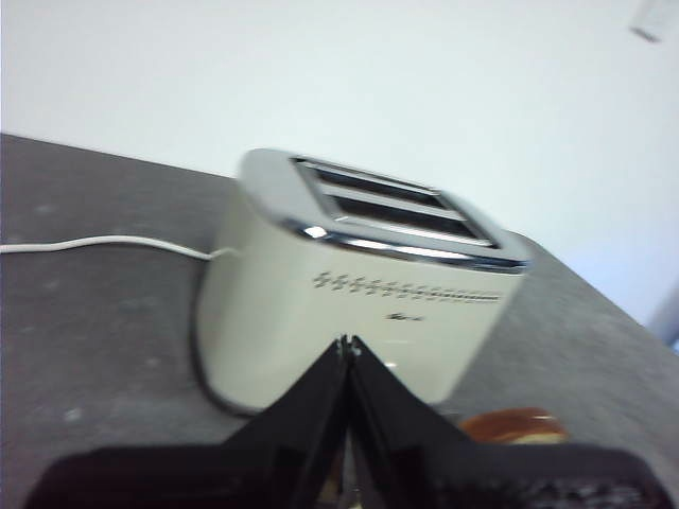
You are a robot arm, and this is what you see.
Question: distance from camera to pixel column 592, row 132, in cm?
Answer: 97.4 centimetres.

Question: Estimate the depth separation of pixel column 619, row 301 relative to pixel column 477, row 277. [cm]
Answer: Estimated 90.3 centimetres.

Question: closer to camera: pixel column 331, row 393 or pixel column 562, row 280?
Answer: Pixel column 331, row 393.

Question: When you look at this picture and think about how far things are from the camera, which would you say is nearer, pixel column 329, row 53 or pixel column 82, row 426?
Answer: Pixel column 82, row 426 is closest.

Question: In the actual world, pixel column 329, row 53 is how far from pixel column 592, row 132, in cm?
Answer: I'd say 57.0 centimetres.

